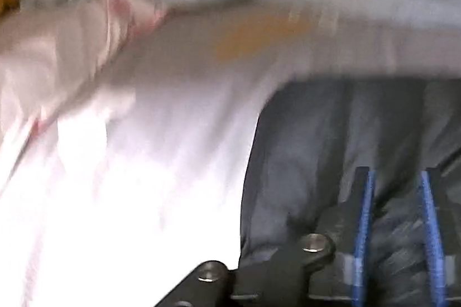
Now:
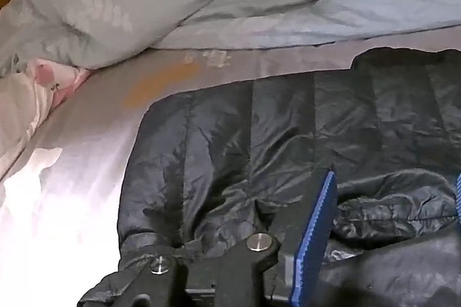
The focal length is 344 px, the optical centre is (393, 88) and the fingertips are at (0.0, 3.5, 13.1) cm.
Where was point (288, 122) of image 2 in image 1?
out of view
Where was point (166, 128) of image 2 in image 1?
[311, 121]
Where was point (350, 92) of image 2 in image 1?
out of view
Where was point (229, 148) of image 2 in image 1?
[398, 158]
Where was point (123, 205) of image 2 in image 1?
[251, 210]
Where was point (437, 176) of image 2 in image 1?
out of view
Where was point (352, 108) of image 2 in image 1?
out of view
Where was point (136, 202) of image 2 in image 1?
[273, 210]
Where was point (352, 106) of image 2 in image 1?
out of view
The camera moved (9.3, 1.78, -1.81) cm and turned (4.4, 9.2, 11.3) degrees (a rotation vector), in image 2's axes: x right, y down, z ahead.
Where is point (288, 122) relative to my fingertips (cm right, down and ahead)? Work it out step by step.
Same point in image 1: out of view, so can't triangulate
Estimated depth ≈ 24.2 cm
Right of the camera ≈ -7.7 cm
Down from the camera ≈ 2.5 cm
From the fingertips = (right, down, depth) - fingertips = (-7.7, 2.5, 24.2) - (0.0, 3.5, 13.1) = (-7.7, -1.0, 11.1) cm
Between the fingers? no
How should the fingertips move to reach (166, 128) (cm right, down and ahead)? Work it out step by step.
Same point in image 1: (311, 121)
Lens distortion: too large to triangulate
Estimated depth ≈ 21.2 cm
Right of the camera ≈ -16.7 cm
Down from the camera ≈ 3.0 cm
From the fingertips = (right, down, depth) - fingertips = (-16.7, 3.0, 21.2) - (0.0, 3.5, 13.1) = (-16.7, -0.5, 8.1) cm
Between the fingers? no
